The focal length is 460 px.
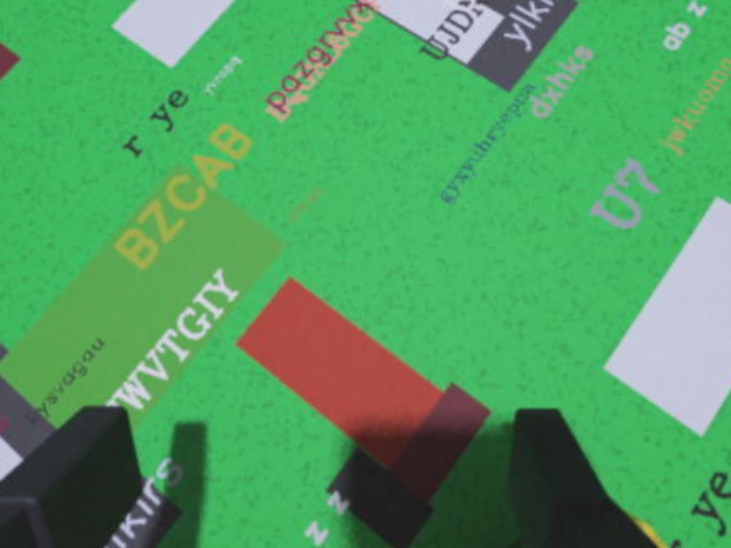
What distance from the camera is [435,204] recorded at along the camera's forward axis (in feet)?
0.456

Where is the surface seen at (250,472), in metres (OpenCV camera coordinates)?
(-0.031, 0.054, 0.127)

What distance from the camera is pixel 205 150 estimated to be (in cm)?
15.4

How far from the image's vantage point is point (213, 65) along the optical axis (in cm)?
16.2

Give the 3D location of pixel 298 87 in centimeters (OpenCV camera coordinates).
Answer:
(-2.1, -6.1, 15.5)

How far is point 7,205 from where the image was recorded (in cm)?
15.9

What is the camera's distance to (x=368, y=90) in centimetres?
15.2

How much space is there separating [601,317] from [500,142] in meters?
0.061

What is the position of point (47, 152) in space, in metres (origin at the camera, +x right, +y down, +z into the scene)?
(-0.103, -0.040, 0.162)

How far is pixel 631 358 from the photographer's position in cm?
12.0

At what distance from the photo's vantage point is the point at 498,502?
117mm

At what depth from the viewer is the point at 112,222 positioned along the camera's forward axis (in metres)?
0.152

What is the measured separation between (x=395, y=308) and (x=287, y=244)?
39 millimetres

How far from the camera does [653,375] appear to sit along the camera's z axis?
118 mm

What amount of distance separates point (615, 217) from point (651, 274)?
1.9cm
